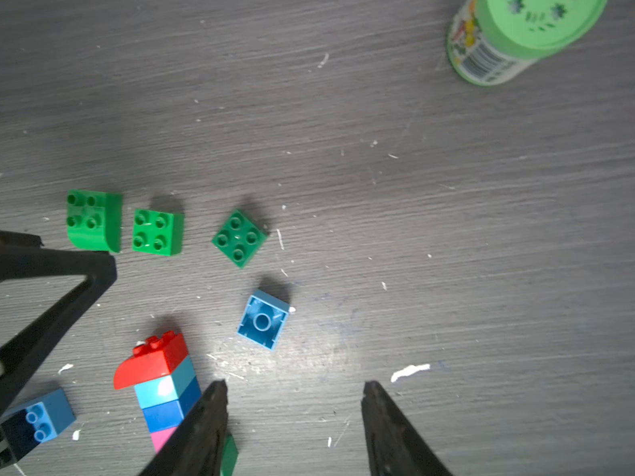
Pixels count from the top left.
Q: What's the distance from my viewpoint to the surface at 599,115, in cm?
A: 21.8
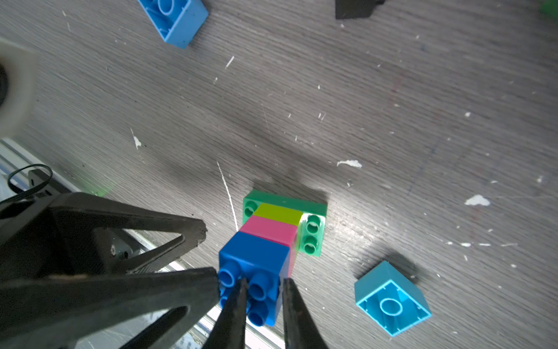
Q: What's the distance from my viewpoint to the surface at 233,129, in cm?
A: 16.0
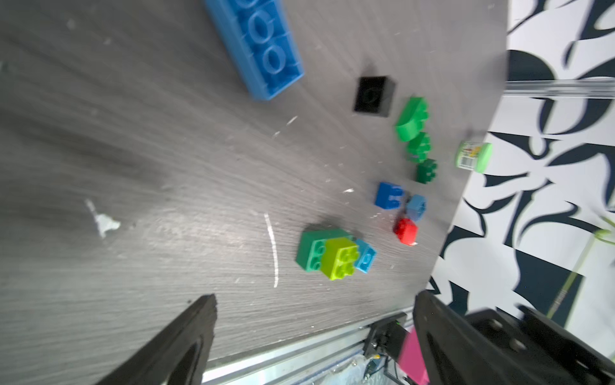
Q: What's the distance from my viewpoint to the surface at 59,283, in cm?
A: 11.1
